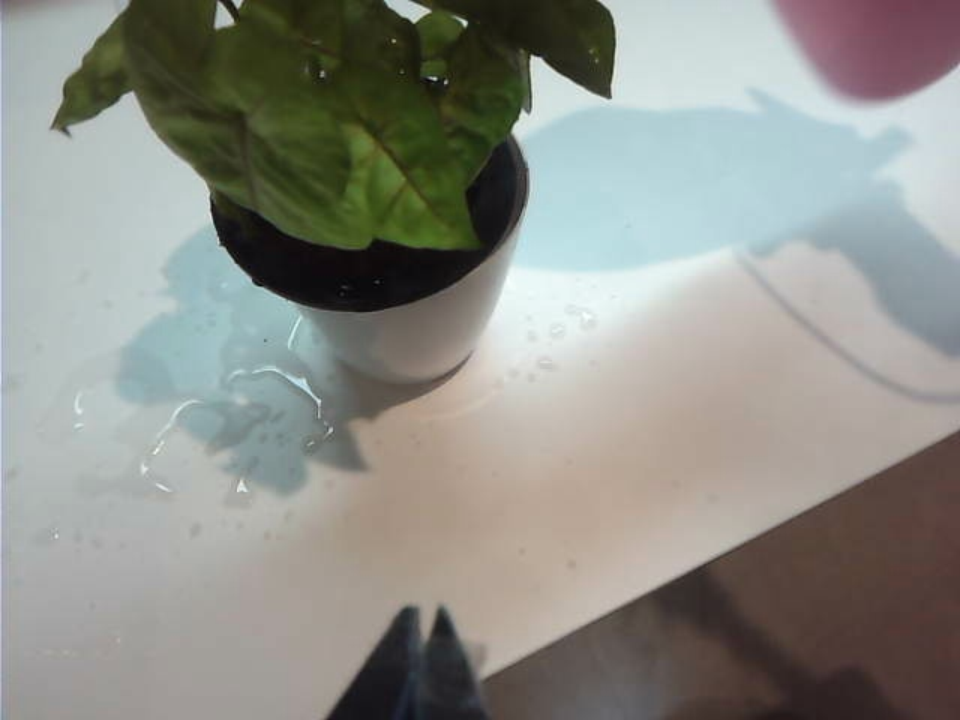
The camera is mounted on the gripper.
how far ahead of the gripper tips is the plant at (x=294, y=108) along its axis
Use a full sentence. The forward distance from the fingertips along the gripper's pointing direction to the plant at (x=294, y=108) is 4.1 in.
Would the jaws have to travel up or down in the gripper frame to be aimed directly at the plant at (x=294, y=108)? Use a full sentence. For pointing at the plant at (x=294, y=108), the required vertical shift in the gripper's frame is up.
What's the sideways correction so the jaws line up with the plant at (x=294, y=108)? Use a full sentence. Taken left-right from the claw, the plant at (x=294, y=108) is located 1.5 in left.
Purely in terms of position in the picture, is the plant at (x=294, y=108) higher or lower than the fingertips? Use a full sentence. In the picture, the plant at (x=294, y=108) appears higher than the fingertips.
